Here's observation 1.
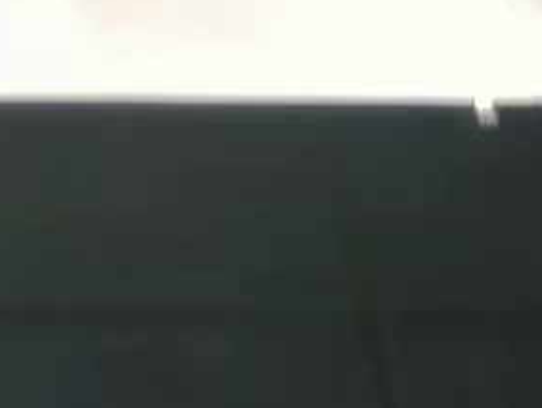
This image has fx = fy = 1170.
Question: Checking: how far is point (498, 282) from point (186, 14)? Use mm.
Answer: 1094 mm.

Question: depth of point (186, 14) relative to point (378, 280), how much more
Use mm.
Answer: 990 mm.

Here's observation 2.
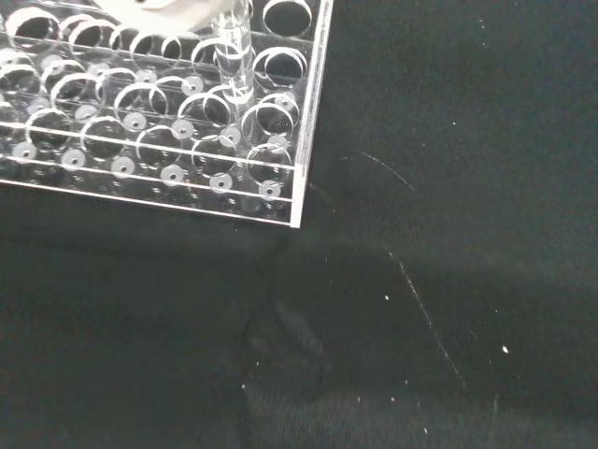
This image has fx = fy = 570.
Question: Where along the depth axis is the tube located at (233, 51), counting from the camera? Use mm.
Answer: 234 mm.

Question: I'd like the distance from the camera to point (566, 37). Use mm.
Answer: 316 mm.

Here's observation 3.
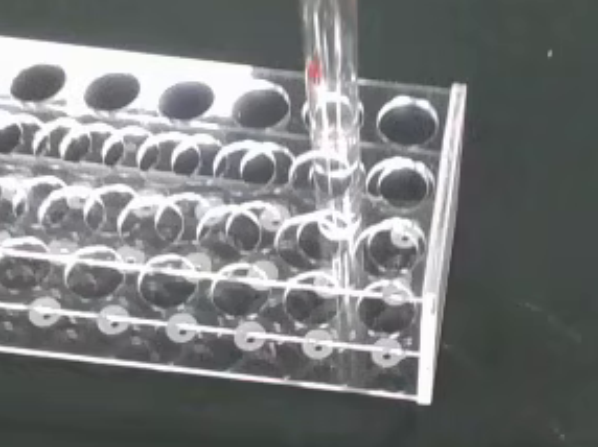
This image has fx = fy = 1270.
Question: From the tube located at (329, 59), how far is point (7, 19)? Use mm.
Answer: 200 mm.

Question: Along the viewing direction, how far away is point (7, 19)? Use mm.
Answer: 528 mm.

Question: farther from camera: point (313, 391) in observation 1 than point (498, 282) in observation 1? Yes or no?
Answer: No.

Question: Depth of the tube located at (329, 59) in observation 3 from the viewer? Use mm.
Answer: 373 mm.

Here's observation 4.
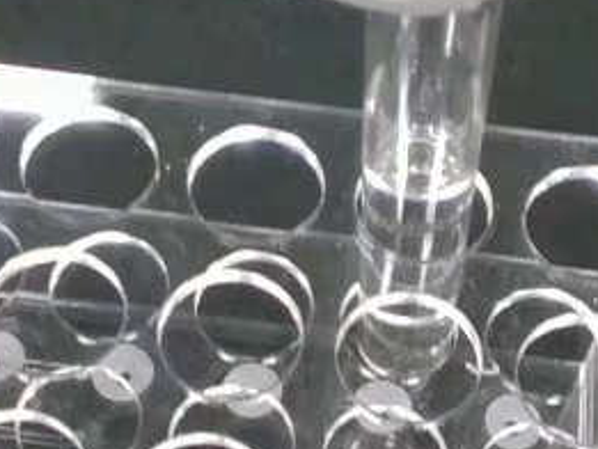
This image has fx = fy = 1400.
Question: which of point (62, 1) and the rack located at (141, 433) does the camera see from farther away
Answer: Point (62, 1).

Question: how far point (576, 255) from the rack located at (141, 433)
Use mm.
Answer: 93 mm.

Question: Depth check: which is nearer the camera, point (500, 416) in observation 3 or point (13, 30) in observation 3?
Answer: Point (500, 416) in observation 3.

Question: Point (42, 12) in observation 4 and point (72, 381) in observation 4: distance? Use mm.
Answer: 91 mm.

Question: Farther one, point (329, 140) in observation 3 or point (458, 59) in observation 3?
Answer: Point (458, 59) in observation 3.

